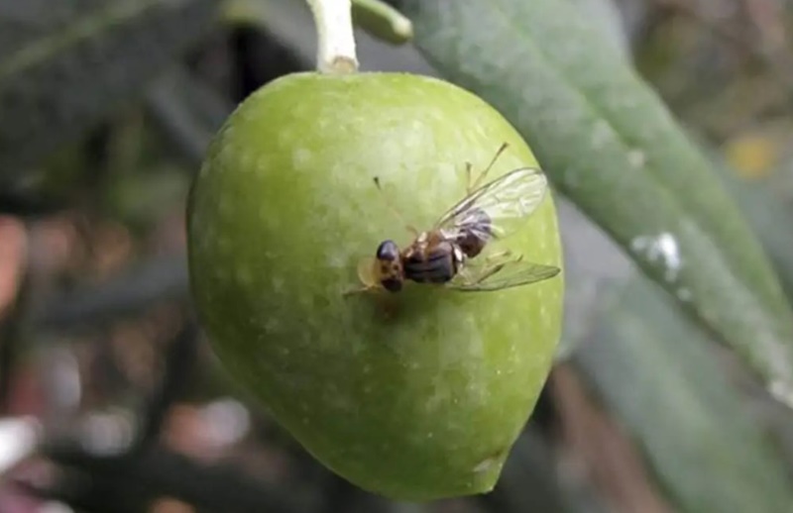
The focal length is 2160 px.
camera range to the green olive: 97 mm
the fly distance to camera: 100 mm
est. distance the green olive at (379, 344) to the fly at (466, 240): 7 mm
